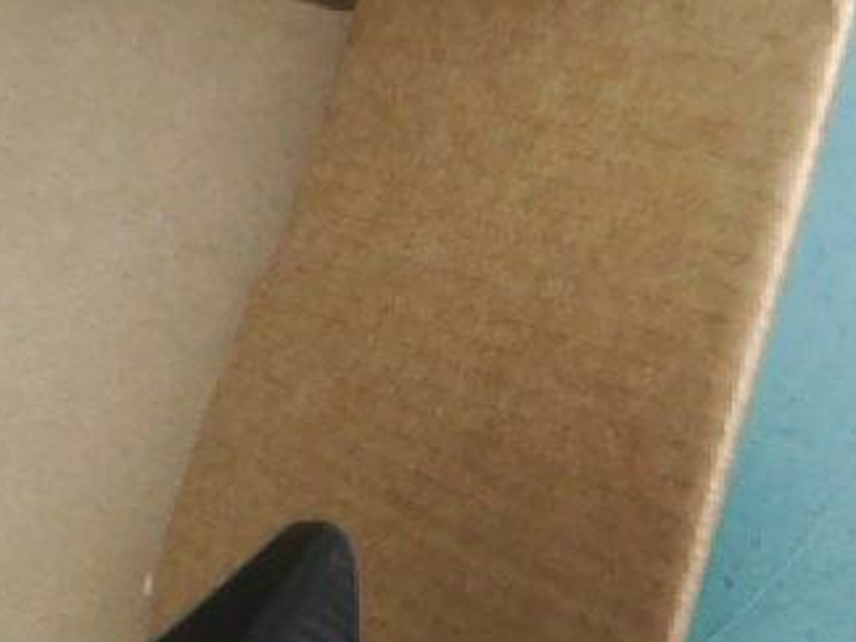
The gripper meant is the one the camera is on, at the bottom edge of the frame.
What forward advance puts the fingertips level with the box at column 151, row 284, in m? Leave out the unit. 0.147
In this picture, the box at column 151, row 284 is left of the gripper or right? left
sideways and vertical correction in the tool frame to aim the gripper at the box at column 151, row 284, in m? 0.097 left, 0.023 down
